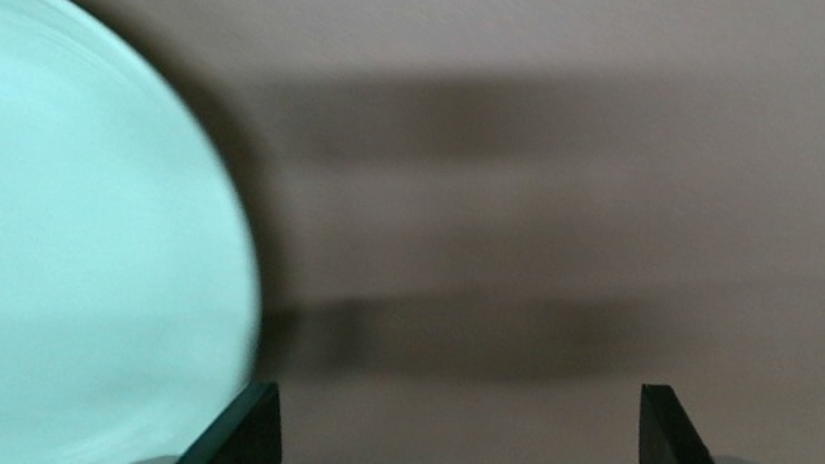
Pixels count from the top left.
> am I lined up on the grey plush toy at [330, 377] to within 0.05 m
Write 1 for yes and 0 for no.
I don't see a grey plush toy.
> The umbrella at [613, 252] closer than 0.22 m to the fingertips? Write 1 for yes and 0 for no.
No umbrella in view, so I can't say.
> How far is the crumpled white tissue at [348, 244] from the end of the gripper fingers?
I can't tell, because I don't see any crumpled white tissue.
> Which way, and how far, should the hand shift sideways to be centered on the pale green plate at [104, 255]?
Approximately 0.121 m to the left.
